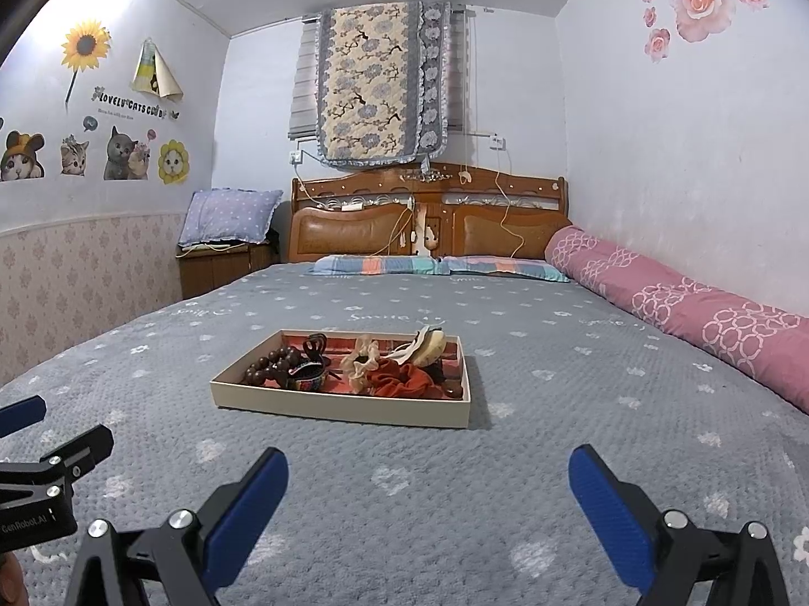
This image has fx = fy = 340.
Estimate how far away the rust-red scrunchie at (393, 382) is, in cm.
43.2
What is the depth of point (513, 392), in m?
0.46
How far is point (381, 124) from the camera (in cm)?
182.2
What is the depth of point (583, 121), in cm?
159.1
